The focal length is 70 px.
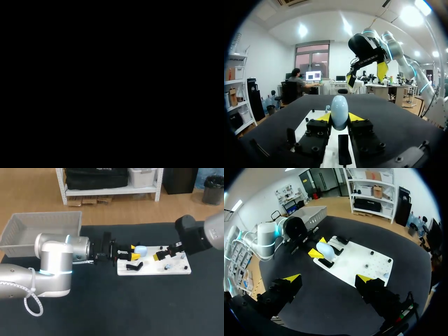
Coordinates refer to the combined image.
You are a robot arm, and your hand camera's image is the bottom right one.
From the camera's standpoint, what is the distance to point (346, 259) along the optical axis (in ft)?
0.900

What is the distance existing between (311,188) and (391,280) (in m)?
5.379

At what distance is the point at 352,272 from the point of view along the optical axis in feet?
0.788

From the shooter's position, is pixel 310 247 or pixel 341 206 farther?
pixel 341 206

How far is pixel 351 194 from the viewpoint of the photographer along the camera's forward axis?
1397 millimetres

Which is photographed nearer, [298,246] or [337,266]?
[298,246]

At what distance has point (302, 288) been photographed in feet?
0.811

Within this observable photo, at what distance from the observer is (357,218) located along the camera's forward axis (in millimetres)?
1688

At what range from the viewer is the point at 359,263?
25.3 centimetres

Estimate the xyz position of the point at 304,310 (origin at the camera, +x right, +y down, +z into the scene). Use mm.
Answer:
(-99, 227, 192)

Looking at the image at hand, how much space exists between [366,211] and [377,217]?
33.7 cm

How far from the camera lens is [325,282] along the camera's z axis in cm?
24.7

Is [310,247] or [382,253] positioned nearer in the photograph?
[310,247]

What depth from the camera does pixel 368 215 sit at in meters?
1.624

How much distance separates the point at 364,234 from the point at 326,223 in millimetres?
250

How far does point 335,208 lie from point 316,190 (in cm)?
270.2

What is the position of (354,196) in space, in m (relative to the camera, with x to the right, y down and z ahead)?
(0.691, -1.586, 1.730)
